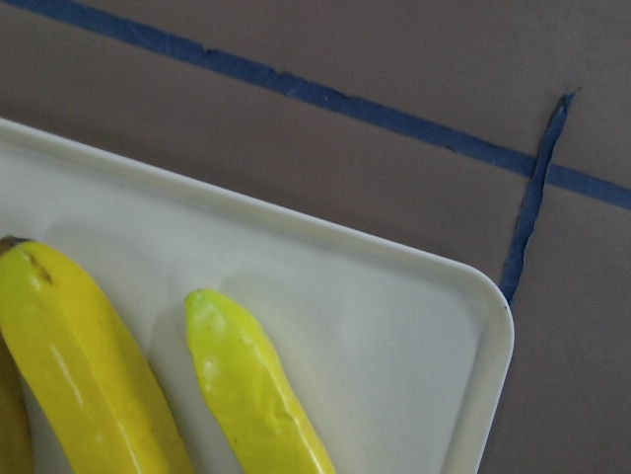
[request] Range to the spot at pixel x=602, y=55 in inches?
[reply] 8.8 in
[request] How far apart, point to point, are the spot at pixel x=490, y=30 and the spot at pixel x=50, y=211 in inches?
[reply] 8.5 in
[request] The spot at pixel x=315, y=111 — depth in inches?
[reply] 8.2 in
